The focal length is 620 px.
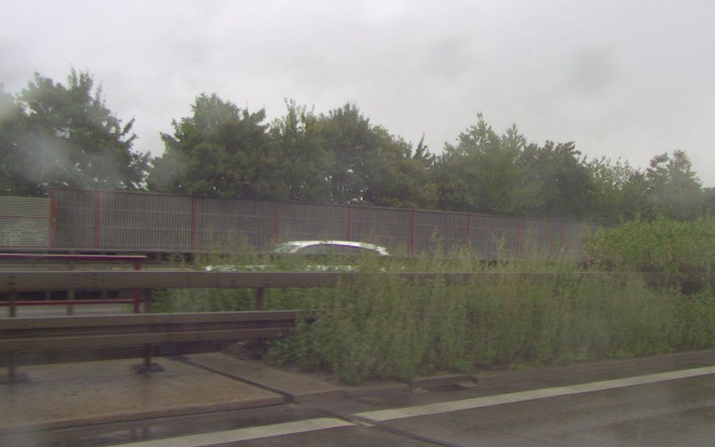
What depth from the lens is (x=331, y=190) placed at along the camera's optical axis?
32.8 meters

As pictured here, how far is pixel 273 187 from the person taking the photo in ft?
95.5

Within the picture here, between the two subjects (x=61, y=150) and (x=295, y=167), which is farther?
(x=295, y=167)

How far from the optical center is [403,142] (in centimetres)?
3733

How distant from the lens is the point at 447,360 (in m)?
7.74

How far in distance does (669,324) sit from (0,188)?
24.0 meters

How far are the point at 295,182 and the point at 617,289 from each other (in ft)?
72.8

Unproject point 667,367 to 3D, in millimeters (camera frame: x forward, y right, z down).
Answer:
(8483, 4205, 1875)

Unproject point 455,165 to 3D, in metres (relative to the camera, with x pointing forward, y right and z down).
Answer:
(39.01, 6.06, -3.42)

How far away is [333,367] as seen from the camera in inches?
268

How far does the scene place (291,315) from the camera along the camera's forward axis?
728 cm

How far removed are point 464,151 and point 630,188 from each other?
55.3 ft

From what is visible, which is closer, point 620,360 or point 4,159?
point 620,360

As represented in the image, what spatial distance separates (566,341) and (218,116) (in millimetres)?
22749

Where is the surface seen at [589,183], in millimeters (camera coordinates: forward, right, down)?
(43211, 15820, -2617)

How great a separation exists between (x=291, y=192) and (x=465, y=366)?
25172 mm

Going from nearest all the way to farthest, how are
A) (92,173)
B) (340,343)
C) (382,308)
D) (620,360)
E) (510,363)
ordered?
(340,343), (382,308), (510,363), (620,360), (92,173)

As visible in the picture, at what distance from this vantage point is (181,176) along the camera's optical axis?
89.9 ft

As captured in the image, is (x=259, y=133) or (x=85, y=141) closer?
(x=85, y=141)

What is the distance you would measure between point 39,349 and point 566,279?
757cm

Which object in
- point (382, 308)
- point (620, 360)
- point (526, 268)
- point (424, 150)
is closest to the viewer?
point (382, 308)

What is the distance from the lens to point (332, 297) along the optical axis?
24.3 feet

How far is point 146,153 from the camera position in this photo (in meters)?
29.2
